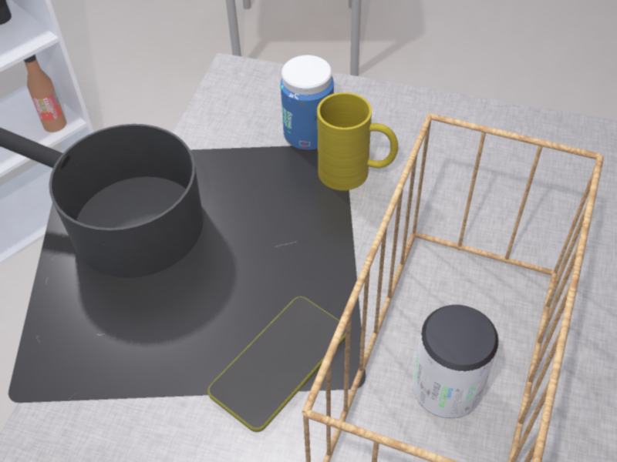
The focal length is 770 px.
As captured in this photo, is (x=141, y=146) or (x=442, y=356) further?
(x=141, y=146)

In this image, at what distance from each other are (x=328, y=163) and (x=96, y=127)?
159.9 cm

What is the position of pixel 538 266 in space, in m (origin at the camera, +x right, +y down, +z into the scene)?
(0.273, 0.043, 0.909)

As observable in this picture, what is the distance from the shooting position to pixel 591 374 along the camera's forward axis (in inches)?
32.57

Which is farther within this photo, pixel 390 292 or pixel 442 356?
pixel 390 292

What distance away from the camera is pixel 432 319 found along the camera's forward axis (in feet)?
2.450

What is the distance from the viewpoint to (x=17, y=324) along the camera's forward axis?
194.7 centimetres

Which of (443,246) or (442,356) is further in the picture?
(443,246)

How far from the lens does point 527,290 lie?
0.897 meters

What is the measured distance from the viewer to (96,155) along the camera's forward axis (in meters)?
0.964

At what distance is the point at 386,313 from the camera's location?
0.876m

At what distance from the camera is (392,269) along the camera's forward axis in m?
0.842

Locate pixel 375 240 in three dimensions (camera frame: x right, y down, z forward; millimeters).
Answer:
(60, 9, 690)

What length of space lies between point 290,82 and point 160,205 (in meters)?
0.228

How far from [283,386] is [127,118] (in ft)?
5.811

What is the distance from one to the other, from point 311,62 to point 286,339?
365mm

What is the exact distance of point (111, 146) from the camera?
3.175ft
